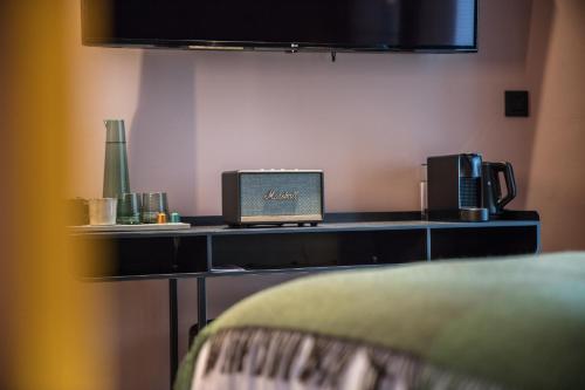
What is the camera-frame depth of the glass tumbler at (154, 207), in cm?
264.6
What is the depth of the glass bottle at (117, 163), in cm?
270.7
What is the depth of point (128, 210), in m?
2.62
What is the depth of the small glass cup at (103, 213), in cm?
251.6
